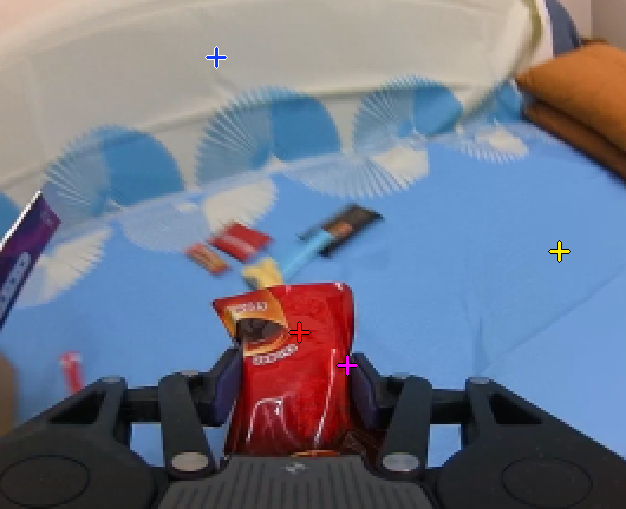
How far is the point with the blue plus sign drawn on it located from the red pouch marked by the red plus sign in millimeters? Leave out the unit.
555

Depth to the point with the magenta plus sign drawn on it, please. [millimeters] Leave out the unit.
128

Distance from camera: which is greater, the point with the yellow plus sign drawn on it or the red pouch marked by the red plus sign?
point with the yellow plus sign drawn on it

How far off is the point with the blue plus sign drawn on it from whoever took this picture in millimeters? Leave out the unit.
526

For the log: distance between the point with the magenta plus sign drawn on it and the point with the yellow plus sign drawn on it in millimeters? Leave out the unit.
444

